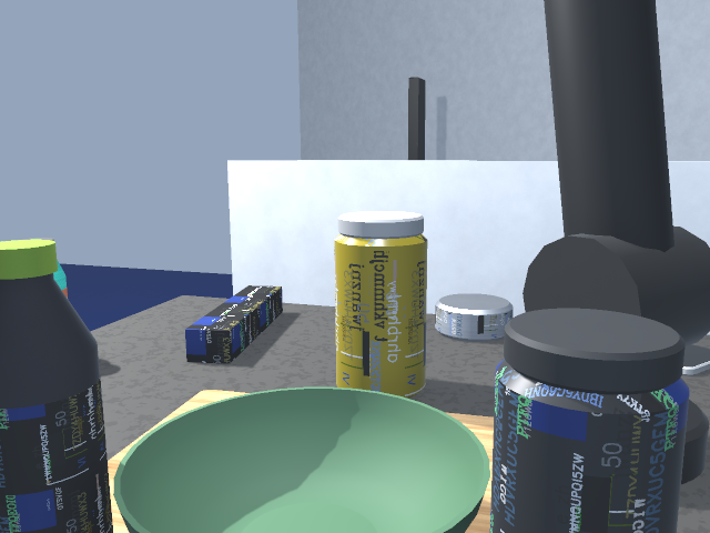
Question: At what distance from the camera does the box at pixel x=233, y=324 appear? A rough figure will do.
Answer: 64 centimetres

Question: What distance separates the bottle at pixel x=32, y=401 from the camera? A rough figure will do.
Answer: 28 centimetres

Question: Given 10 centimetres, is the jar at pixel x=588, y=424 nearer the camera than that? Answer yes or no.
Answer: no

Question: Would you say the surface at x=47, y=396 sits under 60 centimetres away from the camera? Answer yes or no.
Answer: yes

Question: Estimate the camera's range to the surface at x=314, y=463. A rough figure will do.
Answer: 40 centimetres

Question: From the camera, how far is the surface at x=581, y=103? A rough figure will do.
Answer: 40 centimetres

